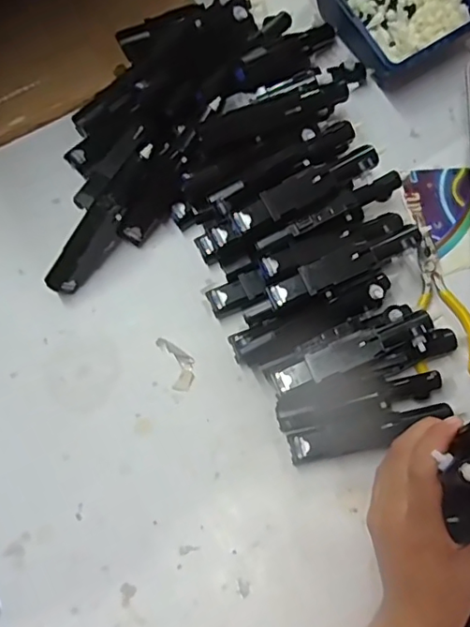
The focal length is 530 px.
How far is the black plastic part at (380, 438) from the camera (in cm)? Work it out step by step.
Edge pixels: (289, 449), (453, 414)
True span ≈ 12.0 cm
Apparent span = √((453 − 289)² + (449 − 414)²) = 168 px
Distance from the camera = focal length × true span ÷ apparent span = 530 × 12.0 ÷ 168 = 37.9 cm
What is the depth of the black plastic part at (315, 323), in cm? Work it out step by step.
Edge pixels: (233, 355), (390, 286)
True span ≈ 12.6 cm
Apparent span = √((390 − 233)² + (355 − 286)²) = 171 px
Distance from the camera = focal length × true span ÷ apparent span = 530 × 12.6 ÷ 171 = 39.1 cm
